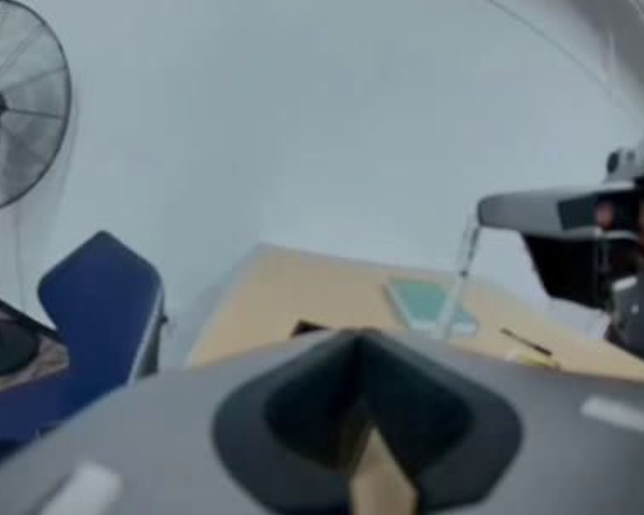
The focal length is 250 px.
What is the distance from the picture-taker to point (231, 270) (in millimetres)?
957

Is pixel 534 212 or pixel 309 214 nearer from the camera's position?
pixel 534 212

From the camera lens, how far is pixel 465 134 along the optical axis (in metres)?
0.86

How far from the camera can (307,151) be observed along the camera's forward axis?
849 mm

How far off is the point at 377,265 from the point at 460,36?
1.05 meters

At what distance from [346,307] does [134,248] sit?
0.85 meters

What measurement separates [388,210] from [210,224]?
66.4cm

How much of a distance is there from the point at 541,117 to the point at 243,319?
1485 millimetres

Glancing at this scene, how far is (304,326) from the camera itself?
0.27 metres

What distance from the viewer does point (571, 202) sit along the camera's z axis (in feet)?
0.36

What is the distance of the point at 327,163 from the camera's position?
0.87 metres

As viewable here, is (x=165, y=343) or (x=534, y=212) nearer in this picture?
(x=534, y=212)

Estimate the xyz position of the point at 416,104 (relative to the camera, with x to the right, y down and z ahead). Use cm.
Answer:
(35.6, -58.4, 81.8)

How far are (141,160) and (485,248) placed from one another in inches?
57.46

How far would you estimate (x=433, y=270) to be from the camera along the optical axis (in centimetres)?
103.9

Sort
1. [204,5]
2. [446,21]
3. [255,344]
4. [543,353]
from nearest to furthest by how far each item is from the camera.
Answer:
[255,344] < [543,353] < [204,5] < [446,21]

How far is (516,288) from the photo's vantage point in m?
1.11

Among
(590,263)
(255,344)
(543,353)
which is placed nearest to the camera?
(590,263)

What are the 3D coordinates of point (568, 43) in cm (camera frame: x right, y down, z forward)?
(140.2, -116.4, 71.7)

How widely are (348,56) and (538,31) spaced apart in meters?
1.11

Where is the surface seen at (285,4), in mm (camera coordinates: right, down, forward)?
(-170, -917, 661)

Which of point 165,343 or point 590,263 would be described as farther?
point 165,343

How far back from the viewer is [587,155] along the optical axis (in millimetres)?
935
